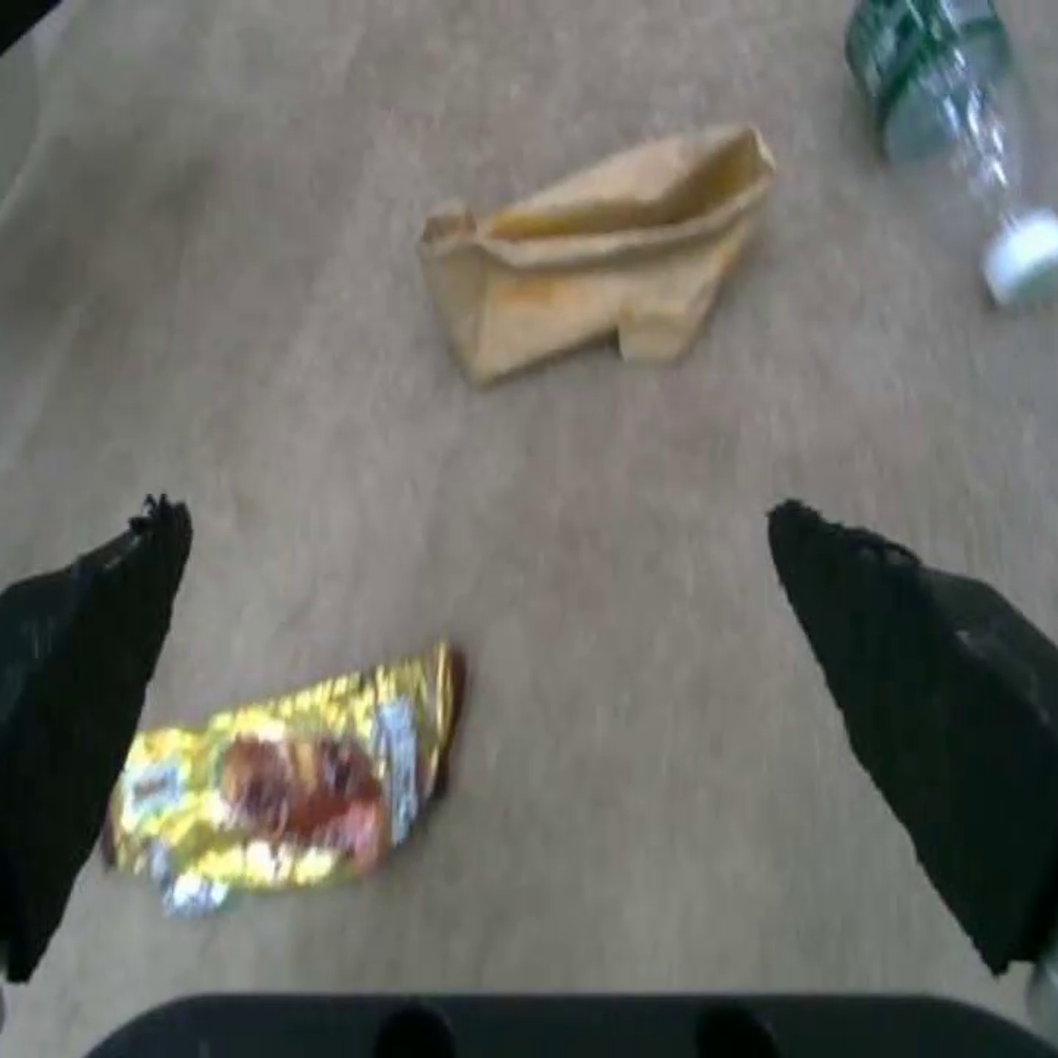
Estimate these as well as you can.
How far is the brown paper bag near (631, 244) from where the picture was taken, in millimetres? Around 384 mm.
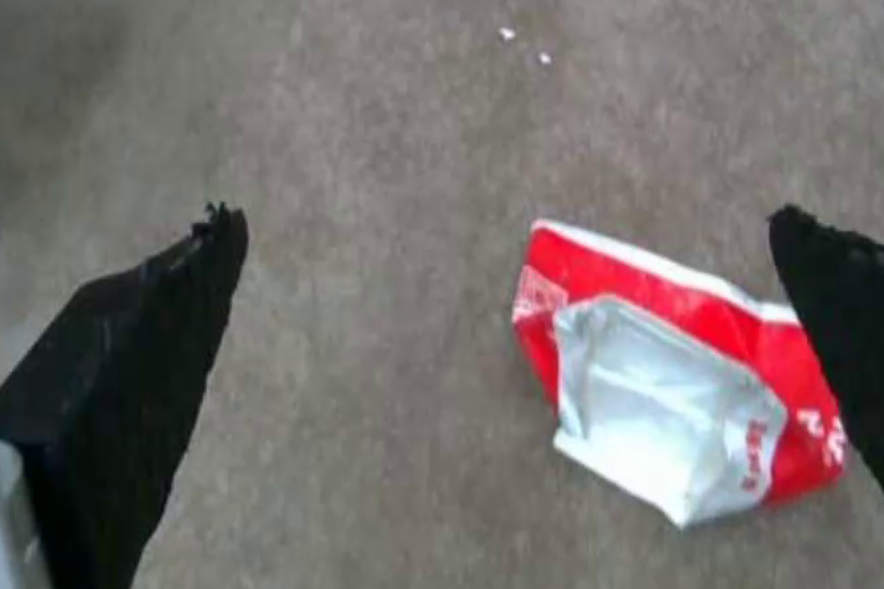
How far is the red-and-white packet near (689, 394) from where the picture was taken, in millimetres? Around 272 mm.
